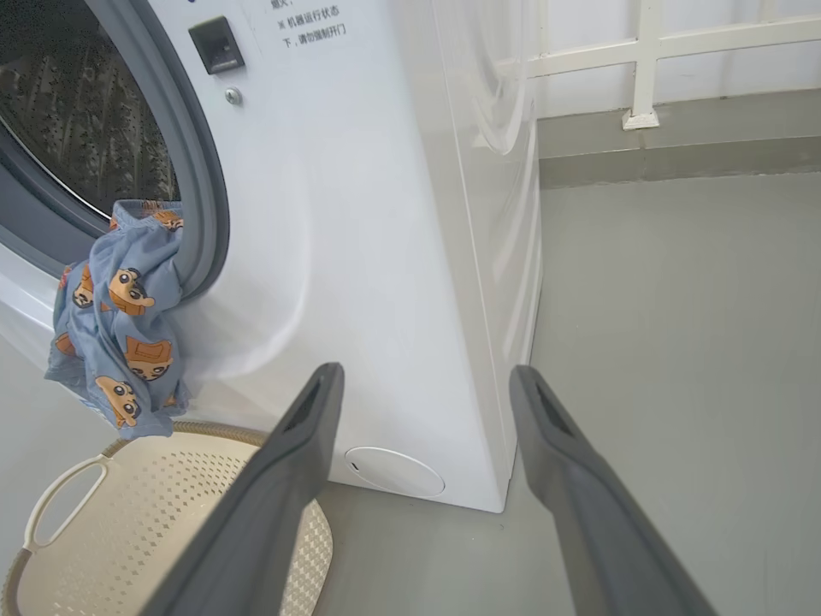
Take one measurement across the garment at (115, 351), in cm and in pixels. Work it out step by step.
Physical span ≈ 16.6 cm
Endpoints: (111, 228), (119, 437)
Span in pixels = √((119 - 111)² + (437 - 228)²) = 209 px
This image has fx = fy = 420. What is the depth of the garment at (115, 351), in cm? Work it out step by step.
Depth = focal length · physical span / span in pixels = 420 · 16.6 / 209 = 33.4 cm
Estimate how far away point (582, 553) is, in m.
0.063
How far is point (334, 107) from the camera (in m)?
0.172
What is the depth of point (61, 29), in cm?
45.1
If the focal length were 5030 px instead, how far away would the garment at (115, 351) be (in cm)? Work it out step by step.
Depth = focal length · physical span / span in pixels = 5030 · 16.6 / 209 = 399.5 cm
